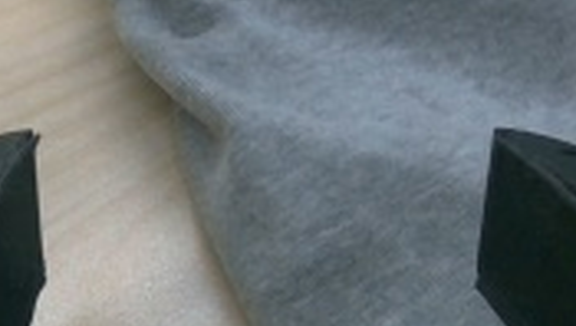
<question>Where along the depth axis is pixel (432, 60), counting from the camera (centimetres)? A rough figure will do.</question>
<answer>16 cm</answer>
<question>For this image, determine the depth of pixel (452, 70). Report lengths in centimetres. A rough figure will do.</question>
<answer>16 cm</answer>
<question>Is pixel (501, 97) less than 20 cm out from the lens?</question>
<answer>Yes</answer>
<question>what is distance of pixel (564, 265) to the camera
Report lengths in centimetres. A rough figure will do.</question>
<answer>8 cm</answer>
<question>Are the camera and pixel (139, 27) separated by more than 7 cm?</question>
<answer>Yes</answer>
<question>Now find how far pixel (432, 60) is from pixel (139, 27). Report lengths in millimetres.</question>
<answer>64 mm</answer>
